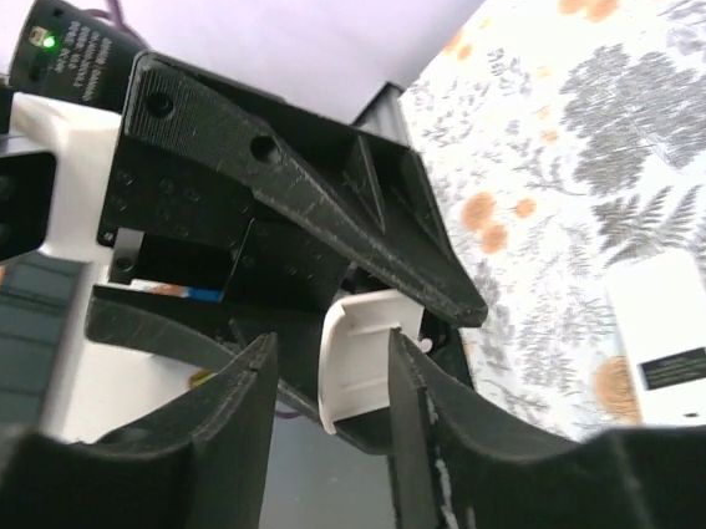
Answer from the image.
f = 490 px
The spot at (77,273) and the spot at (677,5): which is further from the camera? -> The spot at (77,273), by depth.
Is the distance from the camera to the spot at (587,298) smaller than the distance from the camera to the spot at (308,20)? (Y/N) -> Y
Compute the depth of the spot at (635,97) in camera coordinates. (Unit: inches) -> Roughly 15in from the viewpoint.
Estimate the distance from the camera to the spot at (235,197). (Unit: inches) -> The camera is 7in from the spot at (235,197).
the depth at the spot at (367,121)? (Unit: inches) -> I'd say 29in.
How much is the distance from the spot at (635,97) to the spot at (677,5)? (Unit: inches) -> The distance is about 3in.
